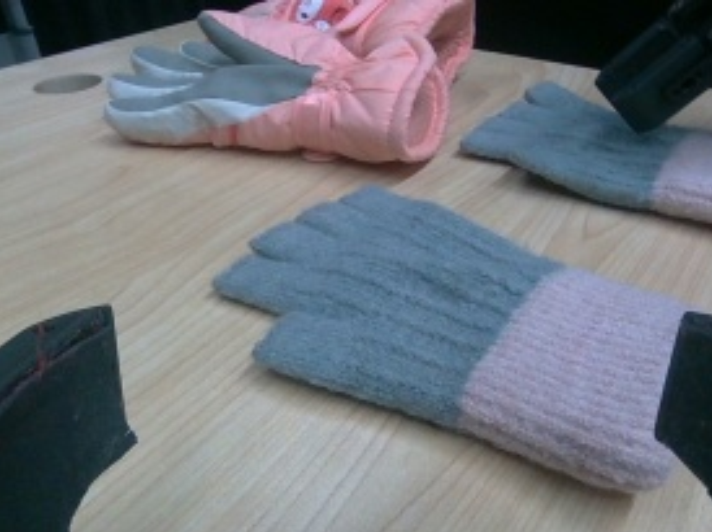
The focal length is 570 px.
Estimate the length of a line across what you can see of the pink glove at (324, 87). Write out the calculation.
True span ≈ 18.6 cm
Edge pixels: (139, 74), (445, 97)
Span in pixels = √((445 - 139)² + (97 - 74)²) = 307 px
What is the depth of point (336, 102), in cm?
27.7
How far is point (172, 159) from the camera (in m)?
0.31
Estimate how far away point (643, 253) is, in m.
0.23
